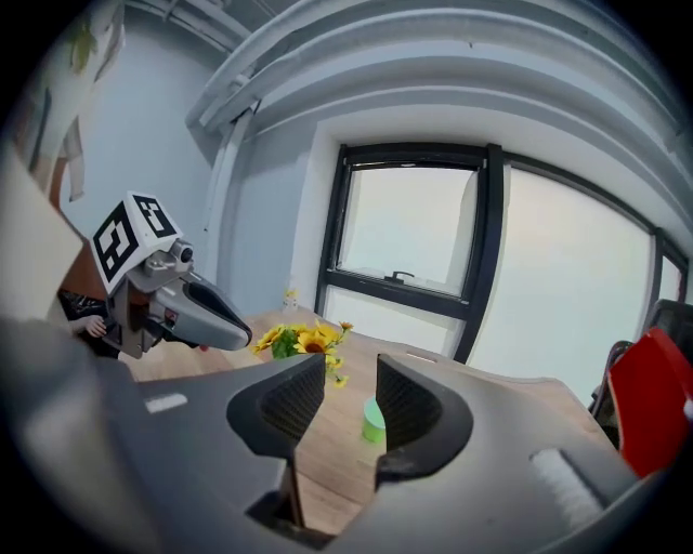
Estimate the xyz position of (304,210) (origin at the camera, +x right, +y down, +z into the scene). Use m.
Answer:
(-0.239, -0.355, 0.836)

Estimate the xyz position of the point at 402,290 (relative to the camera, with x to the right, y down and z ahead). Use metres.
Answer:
(0.298, 0.083, 0.886)

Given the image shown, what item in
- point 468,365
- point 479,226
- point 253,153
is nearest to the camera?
point 479,226

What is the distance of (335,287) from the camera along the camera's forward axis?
1.116 metres

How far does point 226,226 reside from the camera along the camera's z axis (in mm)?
1235

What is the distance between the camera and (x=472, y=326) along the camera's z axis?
26.79 inches

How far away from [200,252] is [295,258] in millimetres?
827

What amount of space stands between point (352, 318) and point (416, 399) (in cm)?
103.8

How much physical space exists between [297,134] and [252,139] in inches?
26.16

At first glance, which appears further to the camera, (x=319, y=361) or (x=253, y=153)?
(x=253, y=153)

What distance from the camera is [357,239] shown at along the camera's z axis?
106.8cm

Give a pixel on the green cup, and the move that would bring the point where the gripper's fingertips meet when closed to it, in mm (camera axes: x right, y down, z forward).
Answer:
(374, 422), offset (50, 196, 114)

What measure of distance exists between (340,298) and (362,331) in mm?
269

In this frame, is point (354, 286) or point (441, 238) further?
point (354, 286)

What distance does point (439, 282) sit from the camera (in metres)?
0.853

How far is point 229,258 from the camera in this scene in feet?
3.981

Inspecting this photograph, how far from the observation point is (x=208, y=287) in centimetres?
16.2

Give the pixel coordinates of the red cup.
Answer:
(650,399)

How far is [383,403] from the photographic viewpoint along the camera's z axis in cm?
9.1
